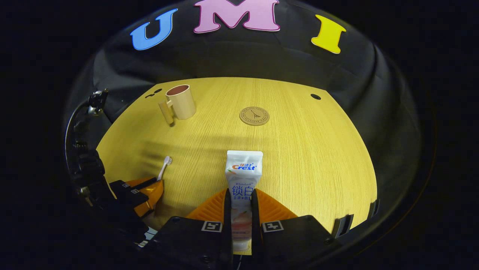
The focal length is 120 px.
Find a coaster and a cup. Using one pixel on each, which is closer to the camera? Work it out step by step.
Coaster: at (253, 114), depth ≈ 34.8 cm
Cup: at (180, 100), depth ≈ 29.6 cm
Depths: 29.6 < 34.8
Answer: cup
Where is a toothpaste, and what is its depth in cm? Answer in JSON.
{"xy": [243, 171], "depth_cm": 12.4}
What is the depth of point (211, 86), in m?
0.508
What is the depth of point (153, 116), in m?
0.369
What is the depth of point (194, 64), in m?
0.493
